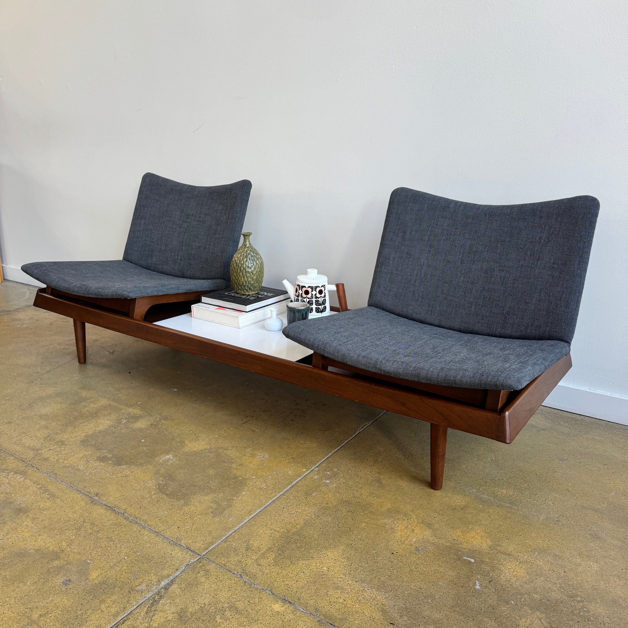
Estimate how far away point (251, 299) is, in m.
2.15
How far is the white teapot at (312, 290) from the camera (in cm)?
201.0
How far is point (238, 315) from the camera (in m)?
2.06
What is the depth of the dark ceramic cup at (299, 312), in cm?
190.8
